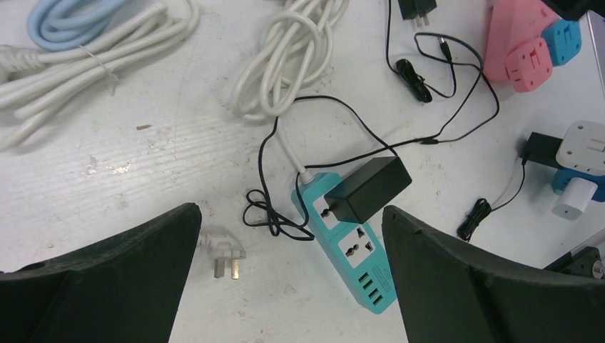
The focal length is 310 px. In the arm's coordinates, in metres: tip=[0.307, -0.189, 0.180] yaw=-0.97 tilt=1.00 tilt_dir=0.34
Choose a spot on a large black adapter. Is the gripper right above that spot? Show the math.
Large black adapter: at (368, 189)
Spot straight below the gripper: (234, 202)
Error right in the image ≈ 0.106 m
Error up in the image ≈ 0.013 m
Image right, in the arm's axes = (cos(yaw), sin(yaw)) = (cos(-0.97), sin(-0.97)) = (0.565, -0.825)
Image up, in the arm's axes = (-sin(yaw), cos(yaw)) = (0.825, 0.565)
Move = error right × image right + error up × image up = 0.106 × (0.565, -0.825) + 0.013 × (0.825, 0.565) = (0.071, -0.080) m
New position = tip + move = (0.307, -0.189) + (0.071, -0.080) = (0.378, -0.269) m
Length of the move = √(0.071² + (-0.080)²) = 0.107 m
Lined up (within 0.02 m)? 0.107 ≥ 0.02, so no
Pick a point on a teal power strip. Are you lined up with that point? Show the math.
Teal power strip: at (347, 239)
Spot straight below the gripper: (234, 202)
Error right in the image ≈ 0.110 m
Error up in the image ≈ -0.038 m
Image right, in the arm's axes = (cos(yaw), sin(yaw)) = (cos(-0.97), sin(-0.97)) = (0.565, -0.825)
Image up, in the arm's axes = (-sin(yaw), cos(yaw)) = (0.825, 0.565)
Move = error right × image right + error up × image up = 0.110 × (0.565, -0.825) + (-0.038) × (0.825, 0.565) = (0.031, -0.112) m
New position = tip + move = (0.307, -0.189) + (0.031, -0.112) = (0.338, -0.301) m
Length of the move = √(0.031² + (-0.112)²) = 0.116 m
Lined up (within 0.02 m)? 0.116 ≥ 0.02, so no
